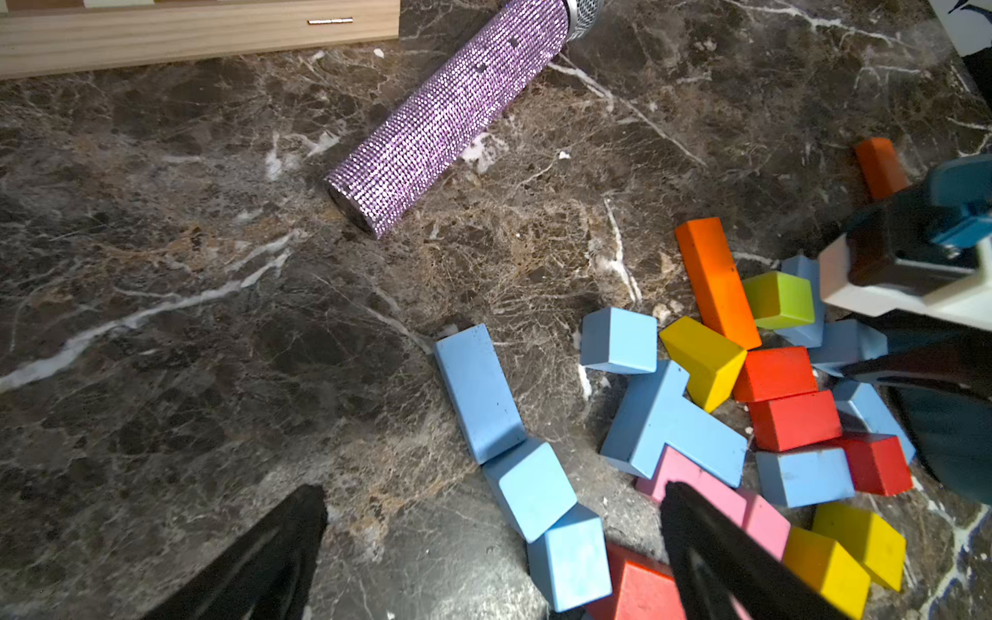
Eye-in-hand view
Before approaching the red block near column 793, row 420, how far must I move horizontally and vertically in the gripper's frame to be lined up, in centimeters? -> right: 19.8cm, down: 7.8cm
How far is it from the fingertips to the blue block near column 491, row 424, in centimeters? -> 7.9cm
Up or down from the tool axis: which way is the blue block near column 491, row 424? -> down
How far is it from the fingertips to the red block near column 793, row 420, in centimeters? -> 23.8cm
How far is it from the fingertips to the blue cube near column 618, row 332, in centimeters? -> 12.2cm
